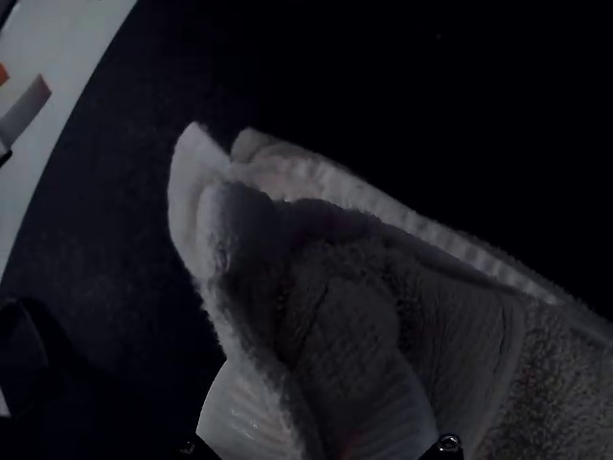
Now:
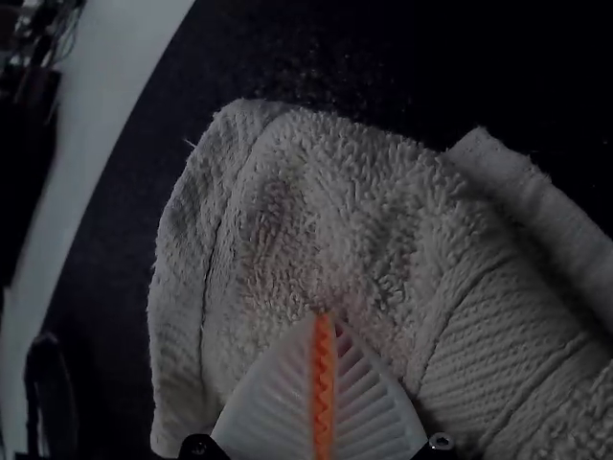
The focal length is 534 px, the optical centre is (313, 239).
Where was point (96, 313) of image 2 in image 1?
[49, 271]
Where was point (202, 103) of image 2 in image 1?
[130, 105]
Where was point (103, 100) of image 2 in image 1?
[33, 121]
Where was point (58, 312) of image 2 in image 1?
[9, 288]
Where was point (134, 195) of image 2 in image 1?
[78, 177]
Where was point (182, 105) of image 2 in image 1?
[114, 110]
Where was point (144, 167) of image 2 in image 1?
[85, 157]
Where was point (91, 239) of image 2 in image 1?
[39, 220]
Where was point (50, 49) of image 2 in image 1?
out of view
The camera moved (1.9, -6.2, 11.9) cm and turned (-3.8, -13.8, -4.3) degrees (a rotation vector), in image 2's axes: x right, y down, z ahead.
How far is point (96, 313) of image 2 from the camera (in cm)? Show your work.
Match in image 1: (49, 271)
Lens distortion: too large to triangulate
Depth by eye ≈ 31.5 cm
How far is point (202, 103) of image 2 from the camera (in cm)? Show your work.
Match in image 1: (130, 105)
Lens distortion: too large to triangulate
Depth by eye ≈ 26.3 cm
